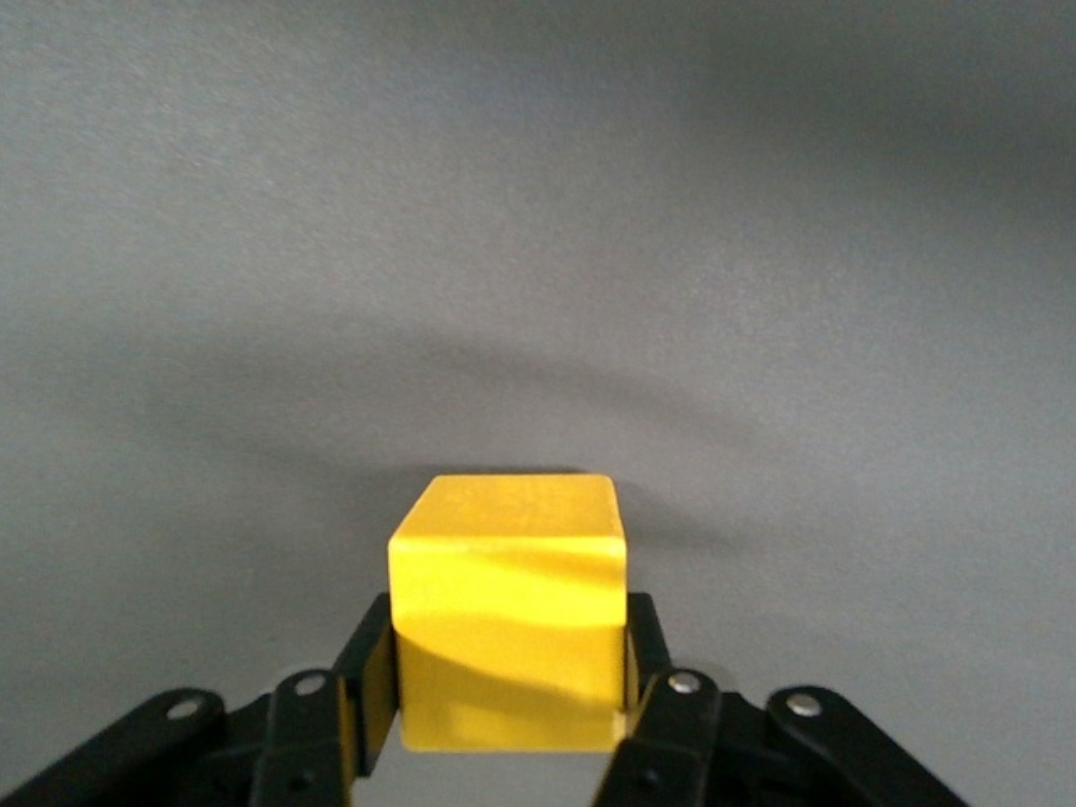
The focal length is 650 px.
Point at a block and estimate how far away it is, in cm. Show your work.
Location: (505, 631)
Edge pixels: (390, 613), (627, 613)
Size in the image = 627 - 390 = 237 px
Real size ≈ 4.9 cm
Depth = focal length * real size / size in the image = 650 * 4.9 / 237 = 13.4 cm
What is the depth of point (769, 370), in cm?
19.4
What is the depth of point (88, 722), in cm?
20.8
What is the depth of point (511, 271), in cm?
19.1
